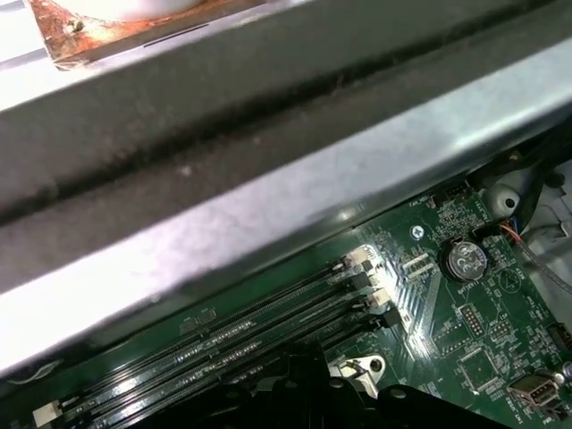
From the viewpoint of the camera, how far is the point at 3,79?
8.17 inches

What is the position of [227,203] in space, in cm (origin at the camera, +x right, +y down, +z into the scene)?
(-0.5, -0.1, 2.8)

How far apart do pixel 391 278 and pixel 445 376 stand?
0.053 metres

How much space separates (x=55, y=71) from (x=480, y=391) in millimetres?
294

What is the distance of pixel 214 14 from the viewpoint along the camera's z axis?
0.226m

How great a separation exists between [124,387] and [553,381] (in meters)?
0.196

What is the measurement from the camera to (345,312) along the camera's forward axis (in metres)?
0.171

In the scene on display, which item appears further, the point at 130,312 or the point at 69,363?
the point at 69,363

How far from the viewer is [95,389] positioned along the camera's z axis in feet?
0.505

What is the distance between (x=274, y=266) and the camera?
0.575ft

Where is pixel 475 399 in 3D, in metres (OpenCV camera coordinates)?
(0.091, 0.087, 0.168)

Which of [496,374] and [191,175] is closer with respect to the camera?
[191,175]

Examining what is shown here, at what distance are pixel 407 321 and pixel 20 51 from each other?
0.892ft

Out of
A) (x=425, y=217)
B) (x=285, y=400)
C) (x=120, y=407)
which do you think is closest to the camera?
(x=285, y=400)

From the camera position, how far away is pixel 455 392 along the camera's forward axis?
0.168 metres

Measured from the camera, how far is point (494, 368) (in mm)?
172

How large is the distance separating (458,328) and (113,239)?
0.187m

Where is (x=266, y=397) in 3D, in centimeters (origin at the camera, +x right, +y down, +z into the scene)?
(-0.5, 4.7, 9.3)

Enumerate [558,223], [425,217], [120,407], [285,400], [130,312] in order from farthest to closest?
[558,223] → [425,217] → [120,407] → [285,400] → [130,312]

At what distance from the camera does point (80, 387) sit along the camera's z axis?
0.153 m

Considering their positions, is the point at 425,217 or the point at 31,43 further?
the point at 31,43

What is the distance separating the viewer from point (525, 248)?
167 millimetres
